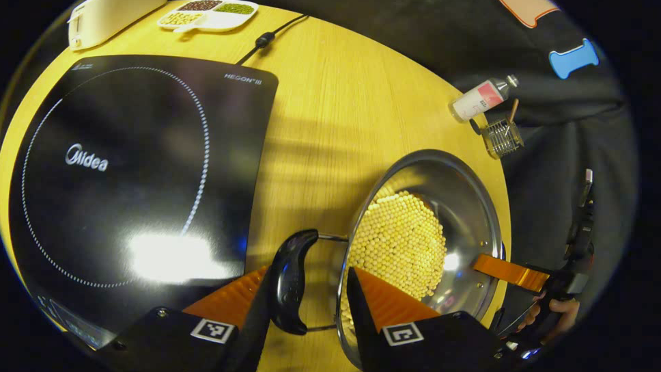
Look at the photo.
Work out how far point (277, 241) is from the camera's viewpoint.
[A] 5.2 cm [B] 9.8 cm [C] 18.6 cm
C
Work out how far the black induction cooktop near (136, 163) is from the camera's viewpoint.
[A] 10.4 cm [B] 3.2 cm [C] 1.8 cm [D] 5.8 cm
A
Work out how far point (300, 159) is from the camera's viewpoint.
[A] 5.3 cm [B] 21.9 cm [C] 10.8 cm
B
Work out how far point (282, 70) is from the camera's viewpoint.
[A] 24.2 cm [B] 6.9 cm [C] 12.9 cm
A
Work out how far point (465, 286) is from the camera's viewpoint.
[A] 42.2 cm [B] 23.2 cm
B
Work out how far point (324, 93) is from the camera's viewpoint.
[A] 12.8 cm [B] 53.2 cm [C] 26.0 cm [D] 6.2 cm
C
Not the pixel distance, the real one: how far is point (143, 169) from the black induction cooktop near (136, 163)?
0.7 cm
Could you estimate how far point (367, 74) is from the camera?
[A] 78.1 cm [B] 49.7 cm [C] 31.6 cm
C
